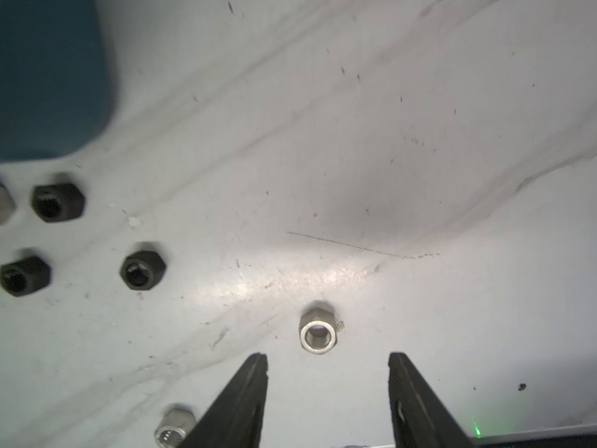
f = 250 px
**Question:** Work out how the tool tip must move in its own frame to touch the black nut at (58,201).
**Answer:** left: 161 millimetres, up: 33 millimetres, forward: 74 millimetres

**Question:** Approach-axis distance from fingertips to the shiny silver nut at (319,335), please.
**Answer:** 58 millimetres

**Question:** What lateral offset do the fingertips have to make up to be aligned with the shiny silver nut at (319,335)?
**Answer:** left: 8 millimetres

